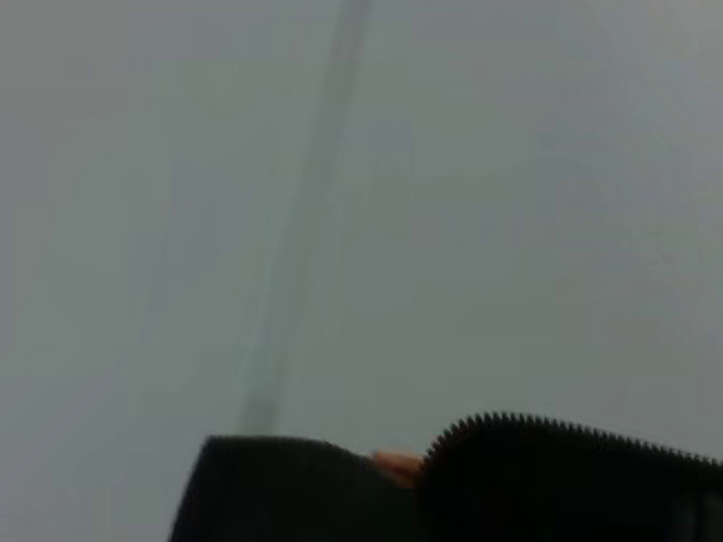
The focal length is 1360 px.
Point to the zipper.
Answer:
[605,444]

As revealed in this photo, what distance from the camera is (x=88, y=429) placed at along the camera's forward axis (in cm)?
55.0

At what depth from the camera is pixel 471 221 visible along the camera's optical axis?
0.569 m

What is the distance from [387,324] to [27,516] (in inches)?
6.71

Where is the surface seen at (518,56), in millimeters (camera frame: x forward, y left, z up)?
(572, -64, 88)

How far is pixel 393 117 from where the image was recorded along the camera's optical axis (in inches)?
21.95

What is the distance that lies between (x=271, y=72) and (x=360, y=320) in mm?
113

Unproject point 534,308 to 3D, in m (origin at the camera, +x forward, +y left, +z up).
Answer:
(0.583, -0.073, -0.016)

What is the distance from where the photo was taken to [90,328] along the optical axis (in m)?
0.547

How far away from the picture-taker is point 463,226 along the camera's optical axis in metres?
0.568

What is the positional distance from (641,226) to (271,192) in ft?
0.520

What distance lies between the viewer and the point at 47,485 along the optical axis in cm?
54.0

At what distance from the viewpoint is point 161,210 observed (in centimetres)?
55.6

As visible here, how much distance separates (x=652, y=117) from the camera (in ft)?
1.936

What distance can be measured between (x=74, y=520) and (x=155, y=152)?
154 millimetres
